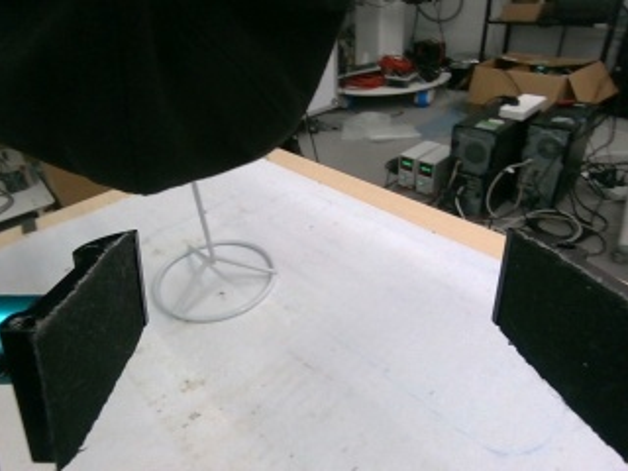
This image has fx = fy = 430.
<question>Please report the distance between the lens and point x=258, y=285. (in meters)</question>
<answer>Approx. 0.453 meters</answer>
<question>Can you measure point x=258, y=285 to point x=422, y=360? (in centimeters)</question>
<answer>Approx. 18.2 centimeters</answer>
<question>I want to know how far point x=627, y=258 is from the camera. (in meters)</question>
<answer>Approx. 1.480 meters</answer>
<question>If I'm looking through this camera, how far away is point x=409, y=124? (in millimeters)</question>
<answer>Approx. 2683 millimeters</answer>
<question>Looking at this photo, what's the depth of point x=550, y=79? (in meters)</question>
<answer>Approx. 2.291 meters</answer>
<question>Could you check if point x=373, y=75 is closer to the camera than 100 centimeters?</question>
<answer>No</answer>
